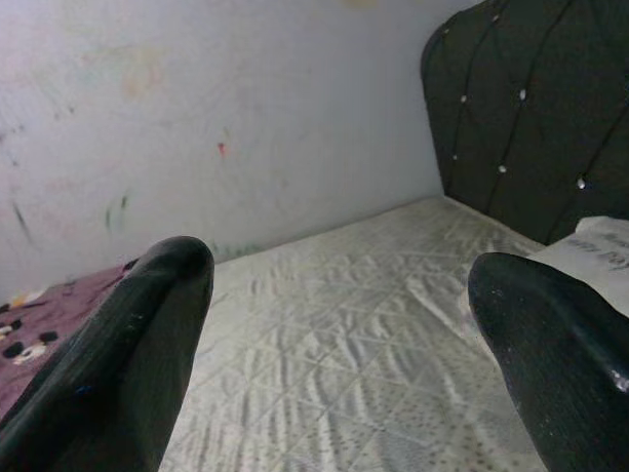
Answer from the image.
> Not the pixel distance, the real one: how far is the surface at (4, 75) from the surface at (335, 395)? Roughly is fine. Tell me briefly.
Around 138 cm.
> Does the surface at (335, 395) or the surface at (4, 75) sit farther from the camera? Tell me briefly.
The surface at (4, 75), I'd say.
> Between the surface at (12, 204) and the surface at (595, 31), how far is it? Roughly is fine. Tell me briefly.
Roughly 166 cm in a straight line.
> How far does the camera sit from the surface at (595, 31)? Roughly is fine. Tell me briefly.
Estimated at 66 cm.
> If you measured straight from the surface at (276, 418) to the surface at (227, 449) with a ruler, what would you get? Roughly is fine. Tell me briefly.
About 9 cm.
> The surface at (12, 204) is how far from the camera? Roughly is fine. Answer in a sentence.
The camera is 140 cm from the surface at (12, 204).
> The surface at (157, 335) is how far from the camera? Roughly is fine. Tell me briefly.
Depth: 7 cm.
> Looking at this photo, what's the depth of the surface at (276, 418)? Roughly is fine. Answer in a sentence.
It's about 71 cm away.
